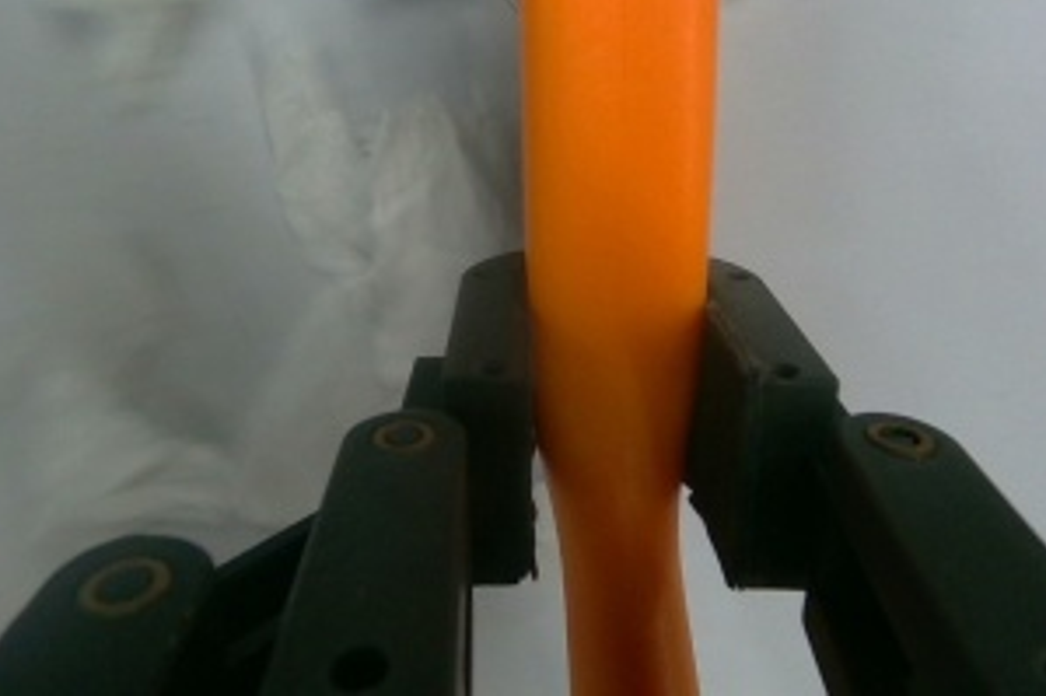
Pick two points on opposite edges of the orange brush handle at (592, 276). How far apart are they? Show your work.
Physical size ≈ 2.0 cm
Edge pixels: (529, 276), (704, 276)
Size in the image = 704 − 529 = 175 px
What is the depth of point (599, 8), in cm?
7.9
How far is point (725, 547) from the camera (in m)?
0.08
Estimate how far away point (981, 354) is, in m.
0.17
